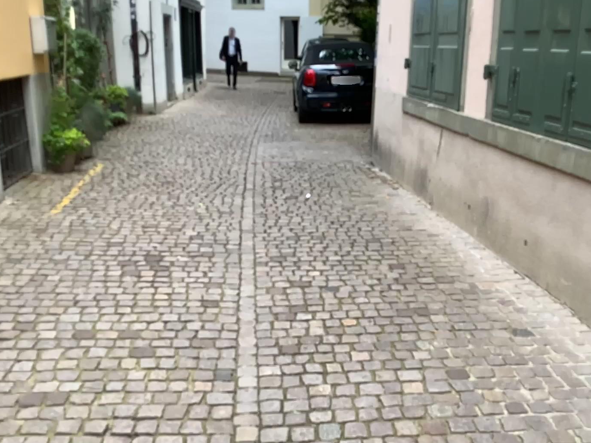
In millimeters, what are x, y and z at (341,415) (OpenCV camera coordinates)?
(184, 773, 2665)

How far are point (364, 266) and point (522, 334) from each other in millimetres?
1305

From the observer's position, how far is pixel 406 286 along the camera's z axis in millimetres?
4059

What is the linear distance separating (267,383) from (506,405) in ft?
3.30

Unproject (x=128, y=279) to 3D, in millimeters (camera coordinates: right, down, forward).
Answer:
(-1029, 362, 4168)

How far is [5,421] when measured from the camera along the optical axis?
259 cm

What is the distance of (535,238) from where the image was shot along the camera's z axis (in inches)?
158

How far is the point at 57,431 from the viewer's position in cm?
254

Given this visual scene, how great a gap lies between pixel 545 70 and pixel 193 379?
8.44 ft

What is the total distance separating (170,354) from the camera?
3194mm

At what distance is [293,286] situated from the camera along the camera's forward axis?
4083mm

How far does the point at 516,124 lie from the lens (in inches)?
168

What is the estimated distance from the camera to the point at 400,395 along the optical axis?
280 cm

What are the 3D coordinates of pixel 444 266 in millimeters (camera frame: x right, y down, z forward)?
(981, 300, 4421)

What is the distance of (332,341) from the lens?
332 cm
